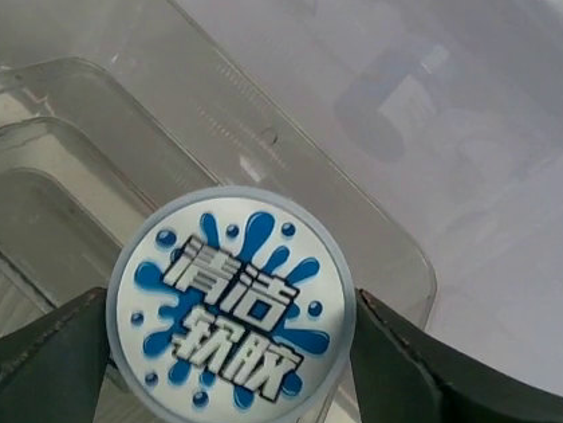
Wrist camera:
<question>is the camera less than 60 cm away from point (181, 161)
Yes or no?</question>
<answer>yes</answer>
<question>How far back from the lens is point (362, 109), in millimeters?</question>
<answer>about 319 mm</answer>
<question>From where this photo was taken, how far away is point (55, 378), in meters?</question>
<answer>about 0.105 m</answer>
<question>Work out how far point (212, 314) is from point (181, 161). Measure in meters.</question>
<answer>about 0.223 m</answer>
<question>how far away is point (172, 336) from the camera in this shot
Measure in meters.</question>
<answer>about 0.127 m</answer>
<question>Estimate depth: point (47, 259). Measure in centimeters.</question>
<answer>about 31.3 cm</answer>
